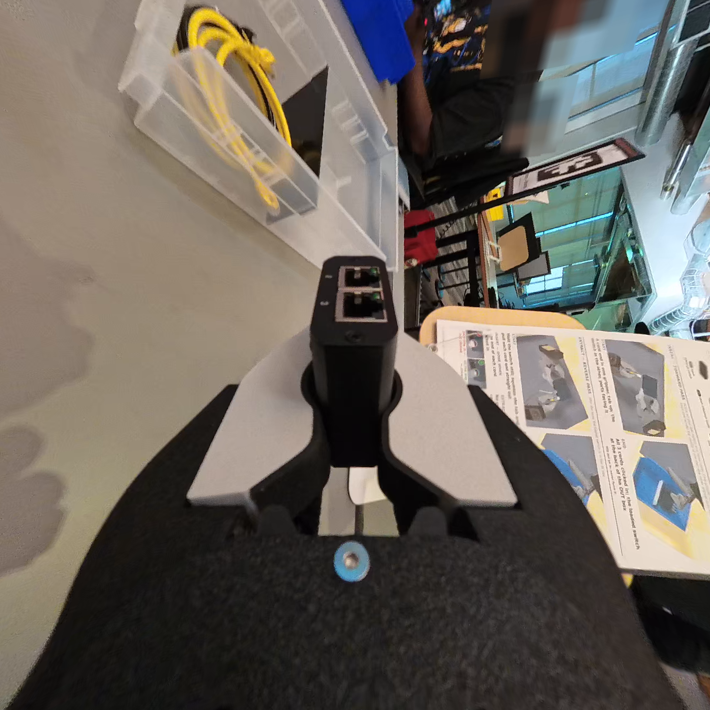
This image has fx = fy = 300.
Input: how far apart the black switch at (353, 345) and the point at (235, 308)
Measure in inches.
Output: 10.1 inches
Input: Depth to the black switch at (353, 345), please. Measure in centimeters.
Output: 7.0 centimeters
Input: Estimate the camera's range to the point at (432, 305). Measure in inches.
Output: 132.1 inches
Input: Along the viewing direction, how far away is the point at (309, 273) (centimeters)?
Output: 40.3 centimeters
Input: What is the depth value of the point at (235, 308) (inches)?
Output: 11.6 inches
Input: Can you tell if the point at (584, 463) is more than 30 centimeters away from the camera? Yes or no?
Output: yes
